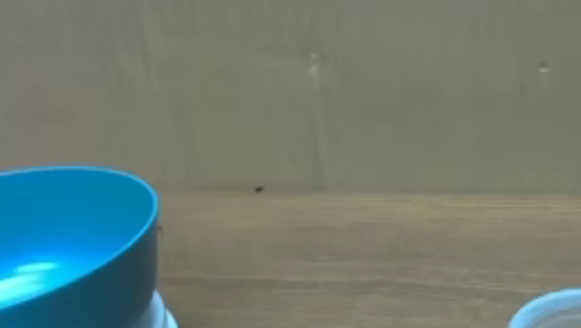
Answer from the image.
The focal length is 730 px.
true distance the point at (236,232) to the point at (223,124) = 113 millimetres.
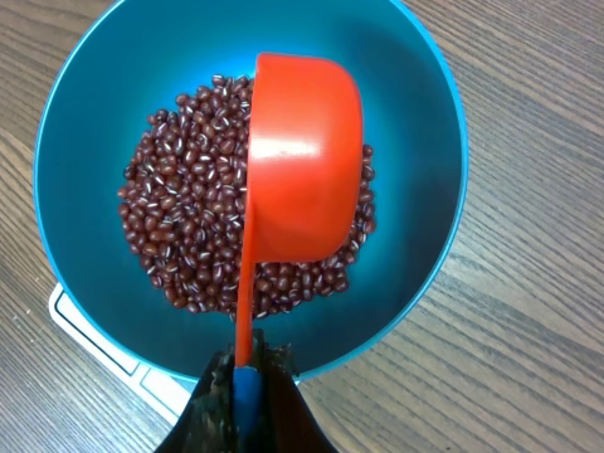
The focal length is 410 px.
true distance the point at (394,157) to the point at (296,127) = 106 millimetres.
